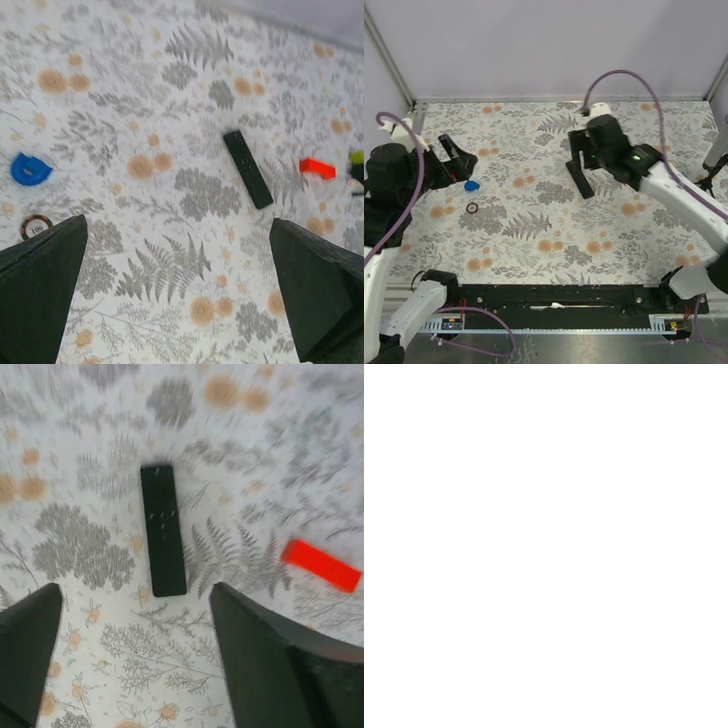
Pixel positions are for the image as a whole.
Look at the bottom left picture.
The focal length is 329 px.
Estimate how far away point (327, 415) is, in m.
0.37
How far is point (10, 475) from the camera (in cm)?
39.2
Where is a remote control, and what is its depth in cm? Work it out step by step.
Position in the image: (163, 529)
Edge pixels: (156, 463), (170, 596)
Size in pixels = √((170 − 156)² + (596 − 463)²) = 134 px
True size ≈ 14.9 cm
Depth = focal length × true size ÷ size in pixels = 329 × 14.9 ÷ 134 = 36.6 cm
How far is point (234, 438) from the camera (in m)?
0.38
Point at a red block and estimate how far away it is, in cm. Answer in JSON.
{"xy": [321, 564], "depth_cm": 33.8}
